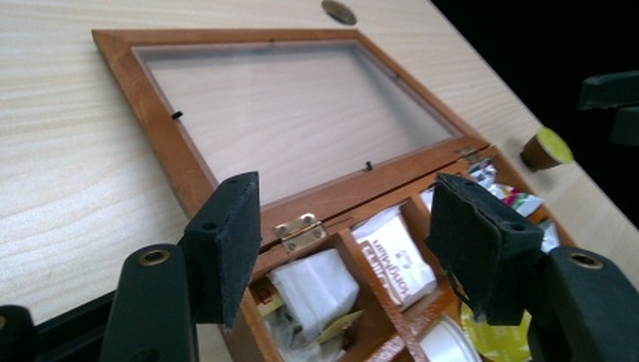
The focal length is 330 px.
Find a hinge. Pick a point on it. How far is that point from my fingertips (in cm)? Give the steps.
Where the fingertips would meet: at (347, 203), depth ≈ 11.4 cm
Hinge: at (300, 231), depth ≈ 16.3 cm
Forward = object depth - fingertip depth = 16.3 - 11.4 = 4.9 cm
Right of the fingertips ≈ -1.9 cm
Down from the fingertips ≈ 1.7 cm
Straight-line distance = √(forward² + right² + down²) = √(4.9² + (-1.9)² + 1.7²) = 5.5 cm
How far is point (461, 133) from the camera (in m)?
0.291
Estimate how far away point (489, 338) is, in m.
0.216
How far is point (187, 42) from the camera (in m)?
0.249
